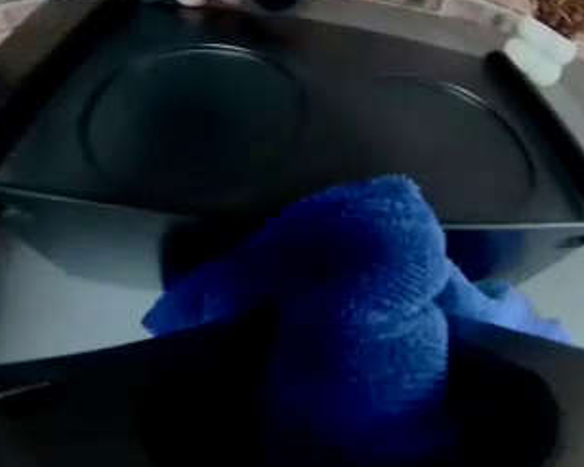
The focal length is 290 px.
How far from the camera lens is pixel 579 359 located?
0.04 m

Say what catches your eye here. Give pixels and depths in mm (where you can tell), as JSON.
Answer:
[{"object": "tray", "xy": [287, 132], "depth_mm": 100}, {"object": "cloth", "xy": [352, 324]}]

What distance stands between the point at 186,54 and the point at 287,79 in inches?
1.97

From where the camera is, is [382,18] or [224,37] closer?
[224,37]

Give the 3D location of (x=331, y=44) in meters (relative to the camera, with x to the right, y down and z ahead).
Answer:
(0.018, -0.097, 0.126)

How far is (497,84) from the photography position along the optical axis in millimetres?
128

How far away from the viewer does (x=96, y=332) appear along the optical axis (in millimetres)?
127

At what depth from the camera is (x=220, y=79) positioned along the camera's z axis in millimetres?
109

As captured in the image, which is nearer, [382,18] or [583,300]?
[583,300]

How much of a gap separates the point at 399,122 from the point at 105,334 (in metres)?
0.16

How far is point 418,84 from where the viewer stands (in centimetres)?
11.8

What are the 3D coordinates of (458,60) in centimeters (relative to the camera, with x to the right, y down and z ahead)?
(10.1, -10.4, 13.4)

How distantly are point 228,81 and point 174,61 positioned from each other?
29 mm

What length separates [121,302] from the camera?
13.5cm

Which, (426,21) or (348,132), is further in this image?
(426,21)

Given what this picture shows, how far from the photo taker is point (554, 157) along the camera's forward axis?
105 mm

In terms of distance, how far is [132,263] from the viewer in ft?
0.38

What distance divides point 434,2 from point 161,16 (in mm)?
591
